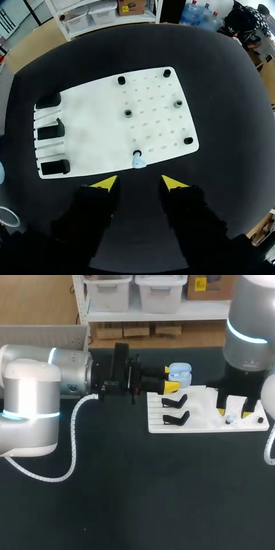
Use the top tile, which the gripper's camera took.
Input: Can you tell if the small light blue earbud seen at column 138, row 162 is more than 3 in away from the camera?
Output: yes
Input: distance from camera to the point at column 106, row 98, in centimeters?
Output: 18.6 cm
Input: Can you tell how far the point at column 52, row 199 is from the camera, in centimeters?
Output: 17.4 cm
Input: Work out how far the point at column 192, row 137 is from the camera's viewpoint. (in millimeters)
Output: 181 mm
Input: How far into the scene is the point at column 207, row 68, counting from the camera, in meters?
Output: 0.203 m
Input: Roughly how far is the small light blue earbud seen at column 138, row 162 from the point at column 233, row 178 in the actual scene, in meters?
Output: 0.202 m
